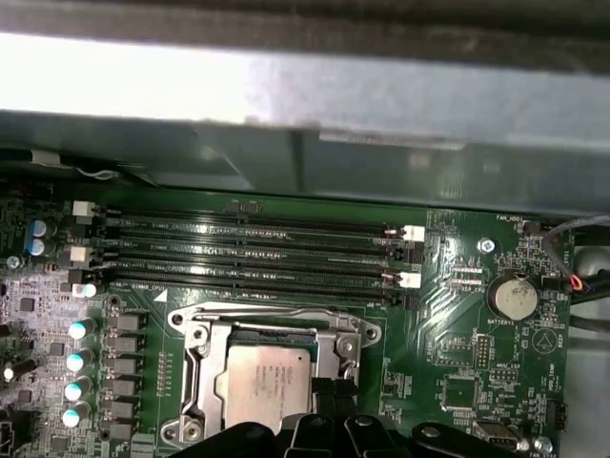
How far from the camera would you say the spot at <130, 213> is (centimeters)? -> 18.1 centimeters.
How far off is the case wall at <305, 95> from whoever took this picture (centimeters)? -> 3.4 centimeters.
Checking: how far is the coin battery at <514, 297> from my camera right now (centimeters)? -> 17.6 centimeters.
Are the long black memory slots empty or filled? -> Empty
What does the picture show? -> A green computer motherboard inside a metal case, with a processor in its socket, long black memory slots, a round coin battery, and a dark gripper at the bottom edge.
If you measured straight from the point at <202, 381> to the coin battery at <514, 297> with a ruler, what would you get (centimeters)? -> 15.2 centimeters.
